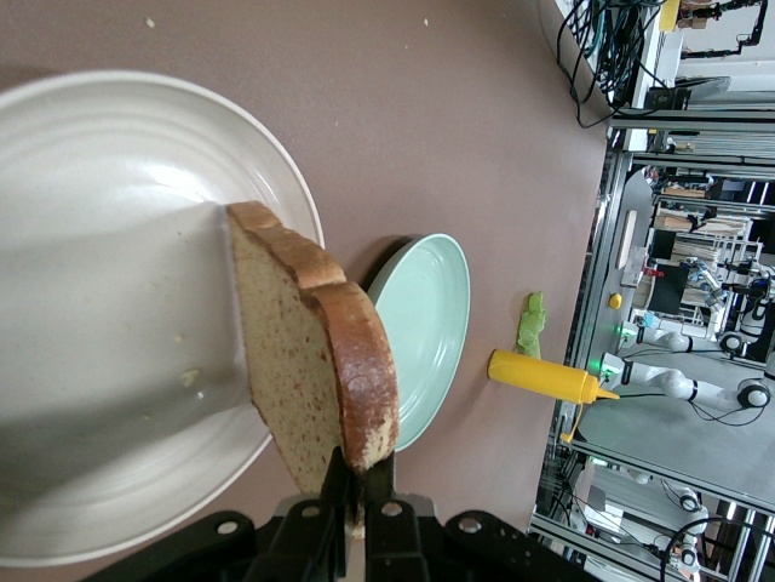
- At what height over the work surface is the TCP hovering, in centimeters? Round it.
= 13
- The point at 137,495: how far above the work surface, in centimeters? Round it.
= 2
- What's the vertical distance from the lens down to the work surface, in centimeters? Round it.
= 20
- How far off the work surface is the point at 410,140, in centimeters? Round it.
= 0
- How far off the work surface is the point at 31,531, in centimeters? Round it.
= 2
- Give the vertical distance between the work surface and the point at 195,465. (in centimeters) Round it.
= 2
